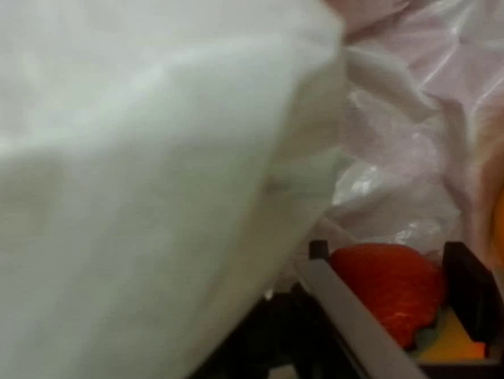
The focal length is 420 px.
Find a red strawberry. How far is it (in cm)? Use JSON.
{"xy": [394, 279], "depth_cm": 14.0}
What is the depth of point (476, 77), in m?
0.16
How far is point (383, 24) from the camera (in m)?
0.15
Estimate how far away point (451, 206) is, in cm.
18.3
